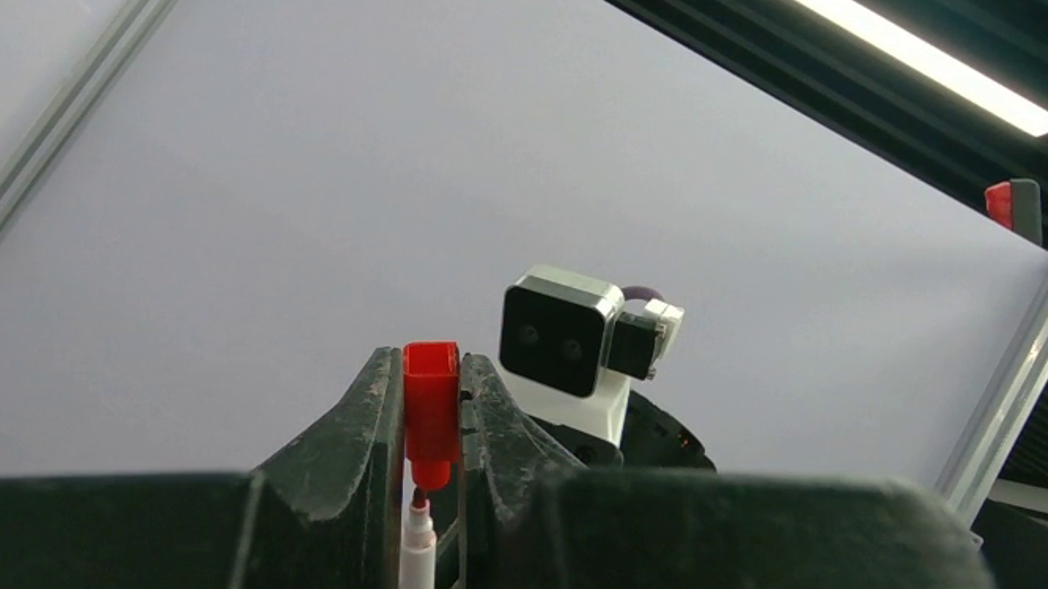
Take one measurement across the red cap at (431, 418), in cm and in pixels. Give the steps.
Physical size ≈ 3.2 cm
Opposite edges: (430, 342), (433, 488)
Size in the image = √((433 - 430)² + (488 - 342)²) = 146 px
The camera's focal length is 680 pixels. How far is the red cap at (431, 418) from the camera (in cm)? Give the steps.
Depth = focal length · physical size / size in the image = 680 · 3.2 / 146 = 14.9 cm
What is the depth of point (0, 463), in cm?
71.6
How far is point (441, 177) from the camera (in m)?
0.75
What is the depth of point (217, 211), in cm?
74.7
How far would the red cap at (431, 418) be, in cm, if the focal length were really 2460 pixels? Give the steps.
Depth = focal length · physical size / size in the image = 2460 · 3.2 / 146 = 53.9 cm
